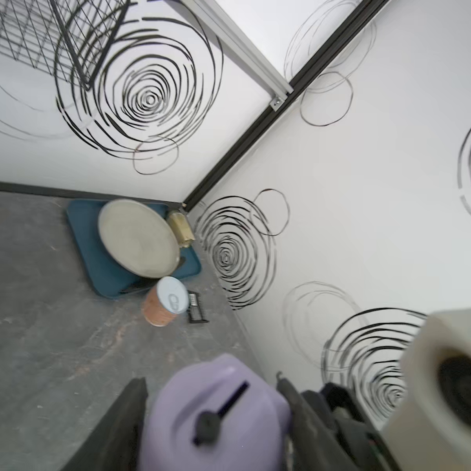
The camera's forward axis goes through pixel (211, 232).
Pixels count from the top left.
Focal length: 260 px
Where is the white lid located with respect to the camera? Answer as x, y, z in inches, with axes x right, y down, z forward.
(-3.4, 4.5, 19.9)
